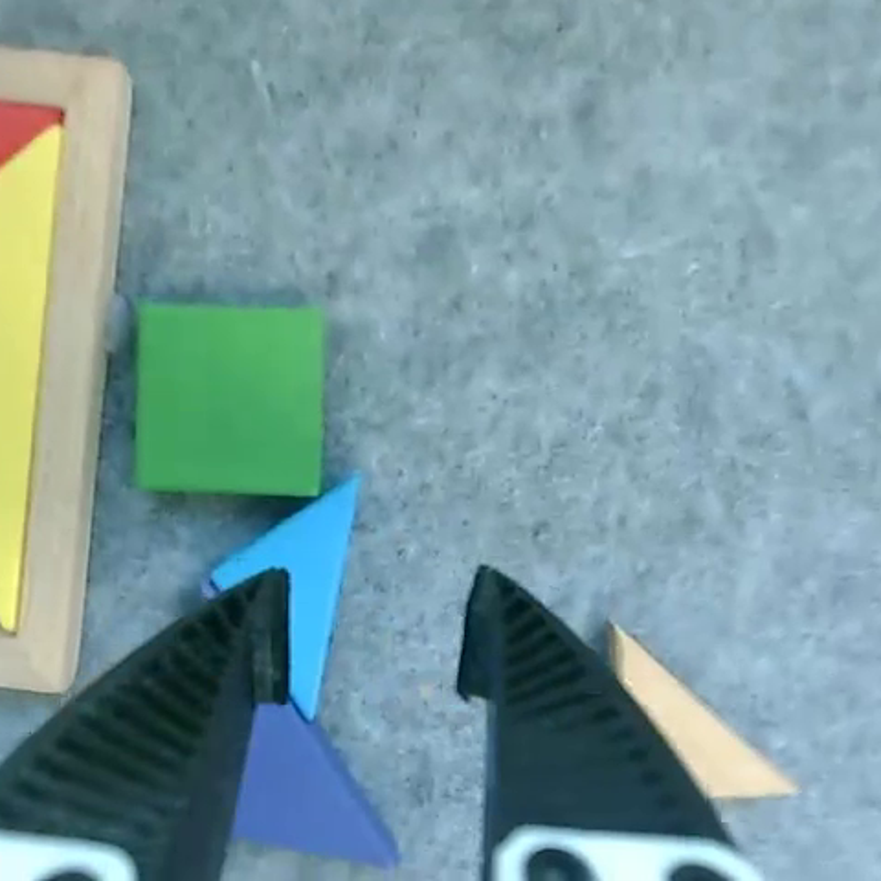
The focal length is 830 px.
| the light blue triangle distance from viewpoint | 16 cm. |
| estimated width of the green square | 3 cm. |
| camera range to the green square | 16 cm. |
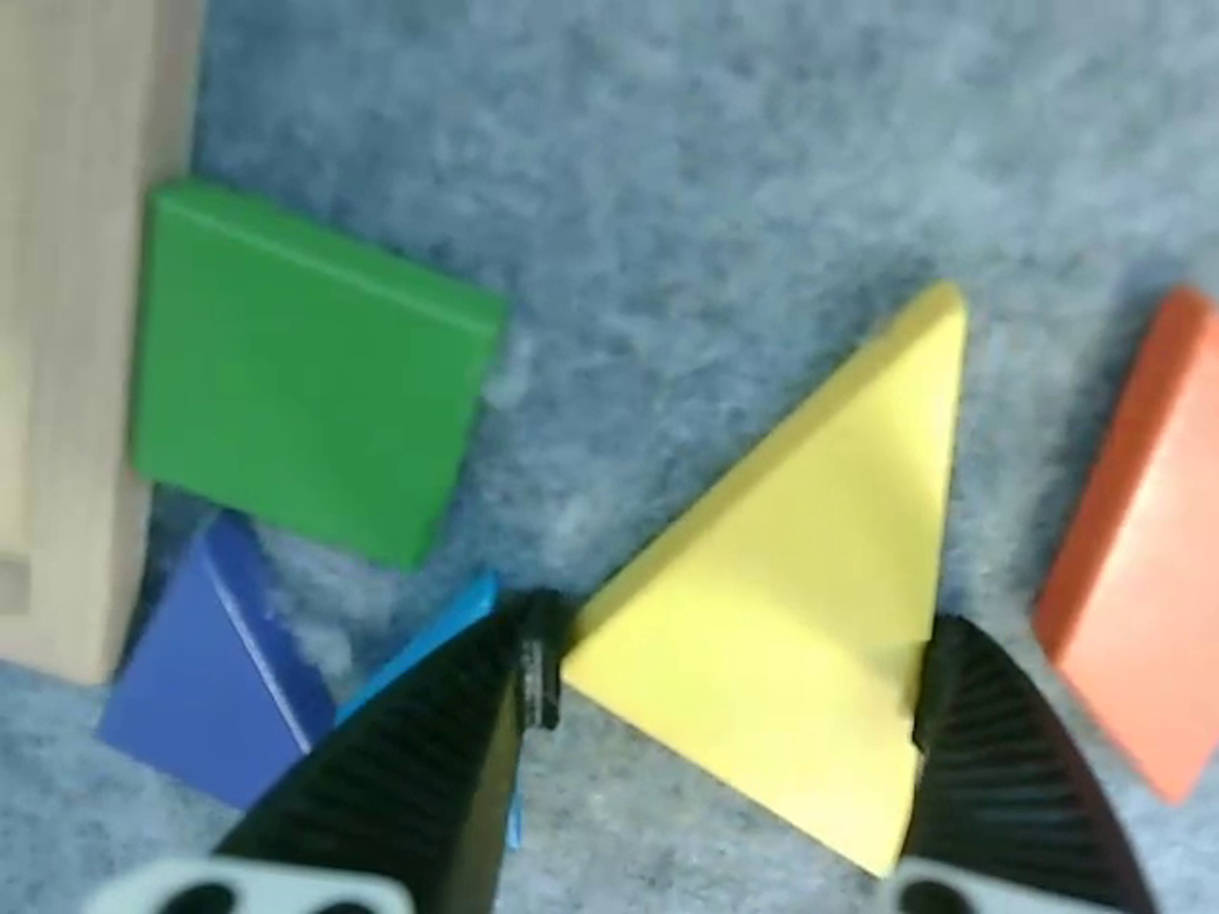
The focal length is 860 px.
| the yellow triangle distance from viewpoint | 11 cm. |
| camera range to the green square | 9 cm. |
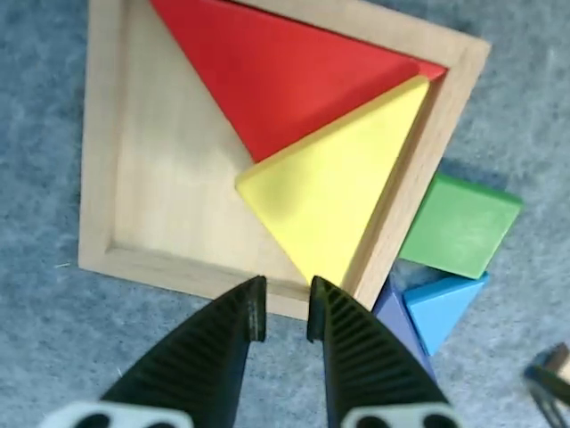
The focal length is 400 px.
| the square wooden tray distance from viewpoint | 16 cm. |
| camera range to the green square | 15 cm. |
